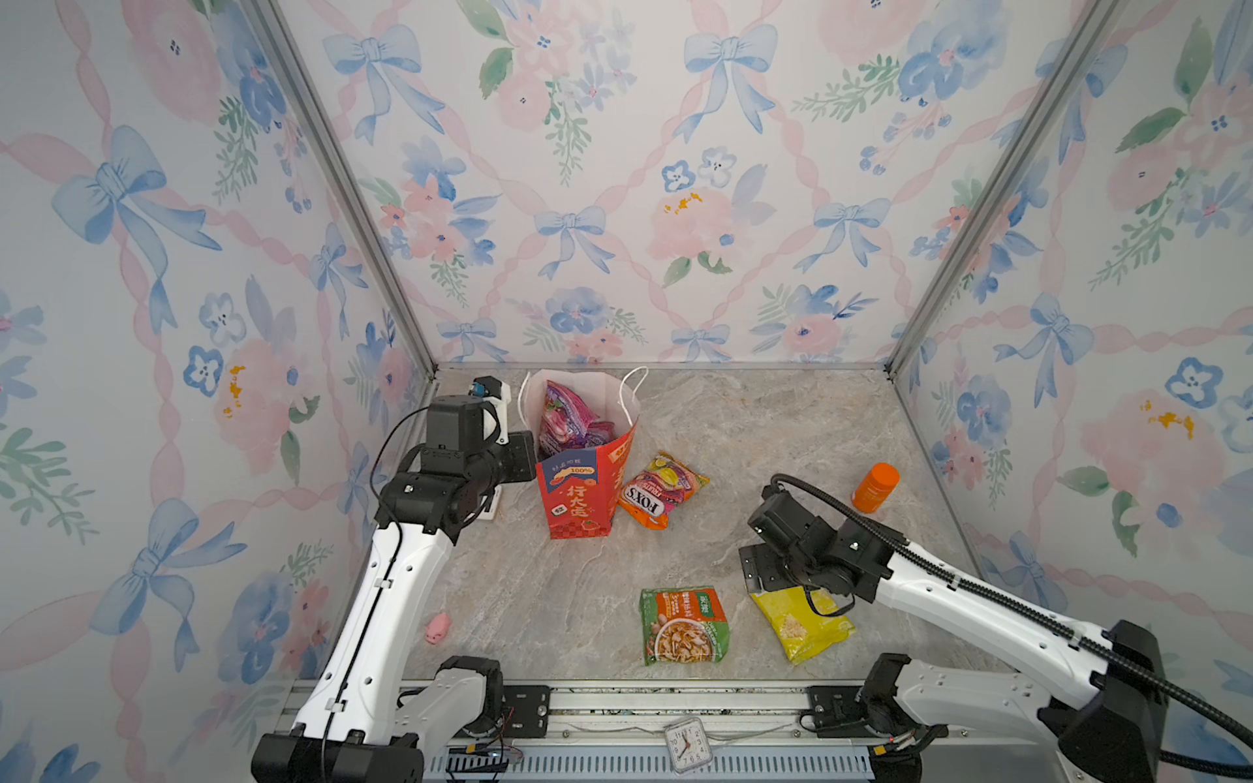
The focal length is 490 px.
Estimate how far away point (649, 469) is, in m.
1.025
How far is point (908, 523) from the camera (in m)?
0.964
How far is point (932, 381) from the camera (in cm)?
112.6
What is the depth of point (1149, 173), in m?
0.654
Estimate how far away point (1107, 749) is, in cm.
41.3
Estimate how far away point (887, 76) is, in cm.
78.9
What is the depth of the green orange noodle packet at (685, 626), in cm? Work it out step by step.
True size ~ 14.5 cm
Edges: (643, 627), (727, 624)
Size in the image = sqrt((727 - 643)**2 + (627 - 624)**2) = 84 px
Distance from the camera = focal length * true size / size in the image = 490 * 14.5 / 84 = 84.6 cm
